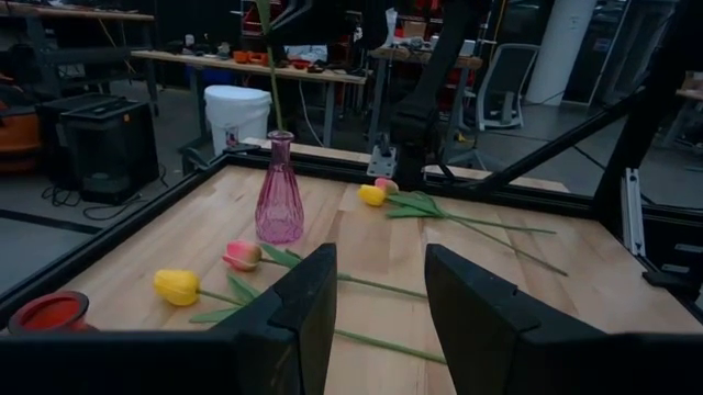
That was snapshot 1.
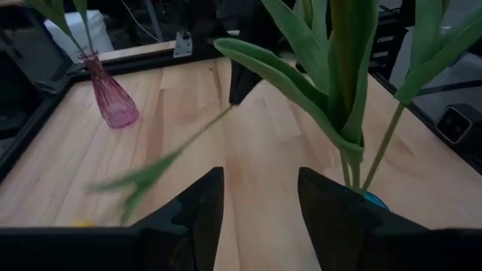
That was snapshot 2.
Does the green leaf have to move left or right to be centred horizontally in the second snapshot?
left
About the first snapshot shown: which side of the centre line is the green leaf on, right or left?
left
